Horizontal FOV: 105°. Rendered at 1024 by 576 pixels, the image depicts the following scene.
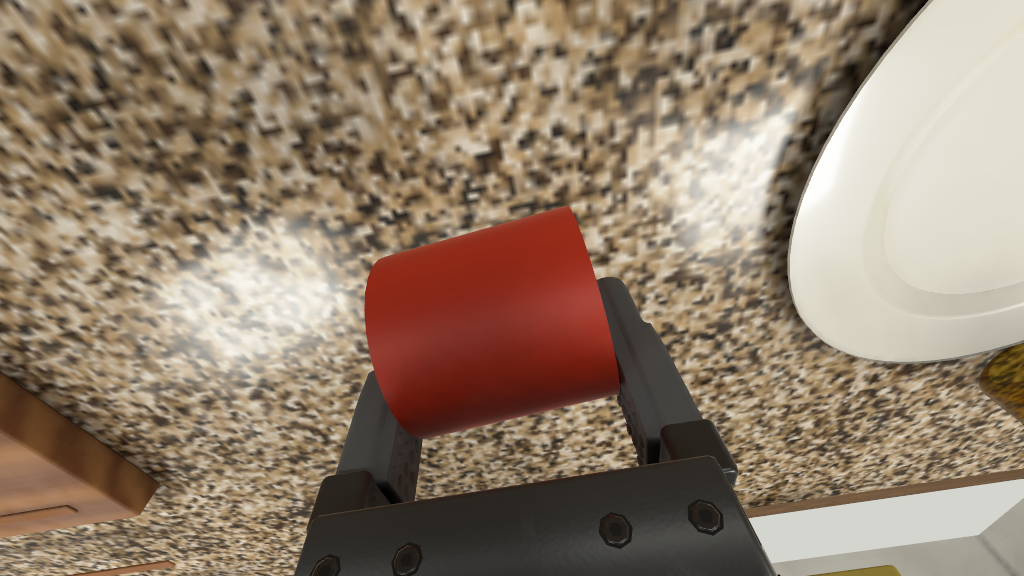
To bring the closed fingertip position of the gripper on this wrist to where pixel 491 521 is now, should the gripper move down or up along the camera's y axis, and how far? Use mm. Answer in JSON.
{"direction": "down", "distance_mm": 28}

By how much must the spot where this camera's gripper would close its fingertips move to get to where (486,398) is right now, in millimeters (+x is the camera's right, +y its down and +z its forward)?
(-4, 16, -40)

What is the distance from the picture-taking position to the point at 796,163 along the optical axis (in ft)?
0.606

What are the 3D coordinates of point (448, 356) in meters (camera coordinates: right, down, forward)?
(-0.014, 0.015, 0.086)

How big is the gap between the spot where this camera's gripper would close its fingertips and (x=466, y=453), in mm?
219

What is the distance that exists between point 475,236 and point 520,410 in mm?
44

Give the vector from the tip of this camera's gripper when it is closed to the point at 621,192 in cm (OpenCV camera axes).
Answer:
(5.3, -5.4, 5.8)

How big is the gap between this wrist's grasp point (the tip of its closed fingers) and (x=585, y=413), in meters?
0.187

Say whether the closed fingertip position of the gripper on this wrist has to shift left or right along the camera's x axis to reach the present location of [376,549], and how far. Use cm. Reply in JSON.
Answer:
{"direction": "left", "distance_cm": 2.0}

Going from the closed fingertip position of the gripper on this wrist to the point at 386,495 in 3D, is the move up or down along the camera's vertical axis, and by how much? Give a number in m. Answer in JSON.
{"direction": "down", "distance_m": 0.036}

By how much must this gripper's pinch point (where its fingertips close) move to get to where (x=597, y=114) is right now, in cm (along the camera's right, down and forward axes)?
(3.7, -8.2, 3.7)

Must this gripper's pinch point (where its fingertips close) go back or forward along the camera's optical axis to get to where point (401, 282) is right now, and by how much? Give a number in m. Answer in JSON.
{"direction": "back", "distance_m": 0.037}

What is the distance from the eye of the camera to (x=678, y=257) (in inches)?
8.36

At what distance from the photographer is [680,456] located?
2.89 inches

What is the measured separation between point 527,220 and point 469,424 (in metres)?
0.053

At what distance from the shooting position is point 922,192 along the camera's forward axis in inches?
7.56

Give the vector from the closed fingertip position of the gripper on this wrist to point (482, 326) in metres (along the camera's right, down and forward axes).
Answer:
(-0.005, -0.001, -0.045)

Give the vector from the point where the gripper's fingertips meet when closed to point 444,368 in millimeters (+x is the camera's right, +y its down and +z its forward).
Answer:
(-13, 9, -43)

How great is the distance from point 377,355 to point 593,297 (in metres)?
0.049

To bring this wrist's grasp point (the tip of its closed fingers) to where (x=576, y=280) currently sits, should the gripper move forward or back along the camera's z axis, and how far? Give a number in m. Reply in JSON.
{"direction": "back", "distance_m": 0.046}
